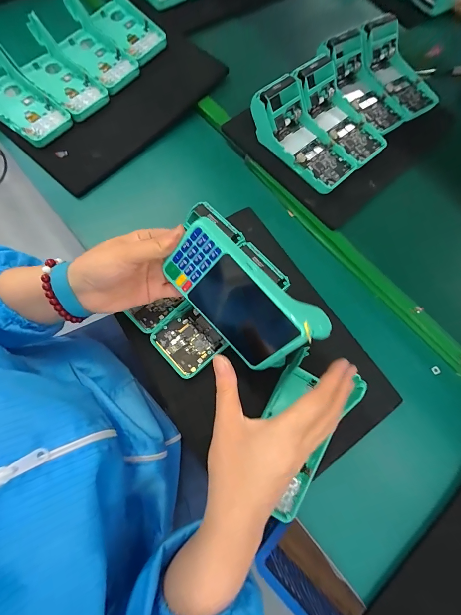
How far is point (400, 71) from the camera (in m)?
0.47
